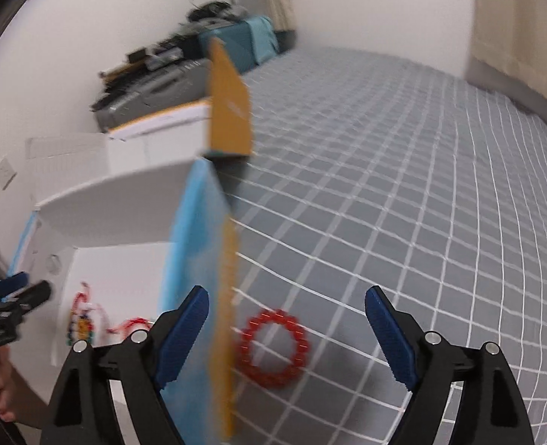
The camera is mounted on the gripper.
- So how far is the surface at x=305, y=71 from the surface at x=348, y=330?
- 863 millimeters
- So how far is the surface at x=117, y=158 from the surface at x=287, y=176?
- 389 millimeters
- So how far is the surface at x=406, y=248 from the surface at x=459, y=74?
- 974 millimeters
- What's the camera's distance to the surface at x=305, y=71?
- 734 millimeters
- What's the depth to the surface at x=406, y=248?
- 243 millimeters
